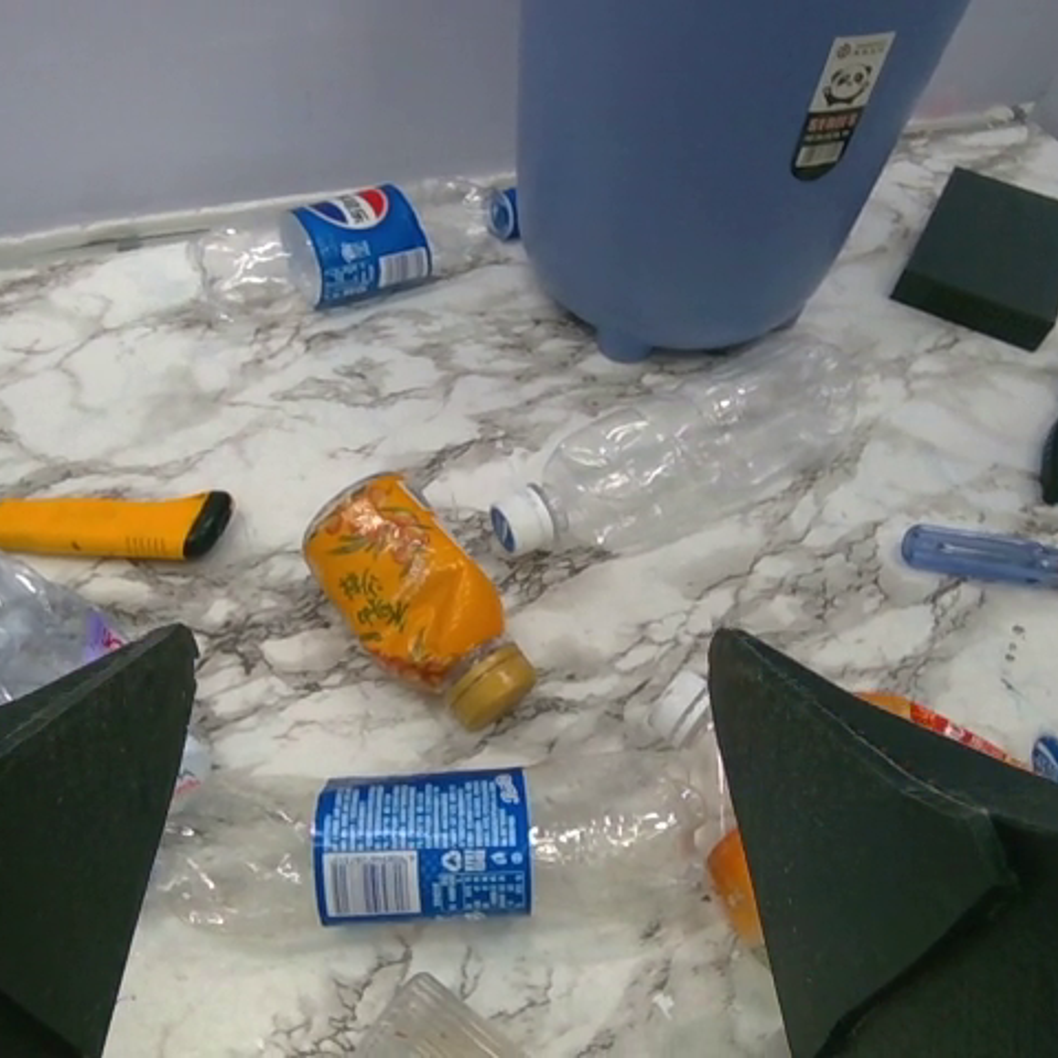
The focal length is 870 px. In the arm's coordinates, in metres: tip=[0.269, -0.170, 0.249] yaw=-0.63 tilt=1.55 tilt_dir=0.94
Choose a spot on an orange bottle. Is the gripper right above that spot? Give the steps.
Orange bottle: at (417, 600)
Where the gripper would land: (432, 965)
Error right in the picture ≈ -0.013 m
Error up in the picture ≈ 0.134 m
Picture right, in the arm's axes = (cos(yaw), sin(yaw)) = (cos(-0.63), sin(-0.63)) = (0.808, -0.589)
Picture up, in the arm's axes = (-sin(yaw), cos(yaw)) = (0.589, 0.808)
Move = error right × picture right + error up × picture up = -0.013 × (0.808, -0.589) + 0.134 × (0.589, 0.808) = (0.068, 0.116) m
Goal = tip + move = (0.269, -0.170) + (0.068, 0.116) = (0.337, -0.054) m
Length of the move = √(0.068² + 0.116²) = 0.134 m
Lined up (within 0.02 m)? 0.134 ≥ 0.02, so no
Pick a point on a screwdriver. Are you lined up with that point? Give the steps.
Screwdriver: at (979, 556)
Where the gripper would land: (432, 965)
Error right in the picture ≈ 0.275 m
Error up in the picture ≈ 0.193 m
Picture right, in the arm's axes = (cos(yaw), sin(yaw)) = (cos(-0.63), sin(-0.63)) = (0.808, -0.589)
Picture up, in the arm's axes = (-sin(yaw), cos(yaw)) = (0.589, 0.808)
Move = error right × picture right + error up × picture up = 0.275 × (0.808, -0.589) + 0.193 × (0.589, 0.808) = (0.336, -0.006) m
Goal = tip + move = (0.269, -0.170) + (0.336, -0.006) = (0.605, -0.176) m
Length of the move = √(0.336² + (-0.006)²) = 0.336 m
Lined up (within 0.02 m)? 0.336 ≥ 0.02, so no
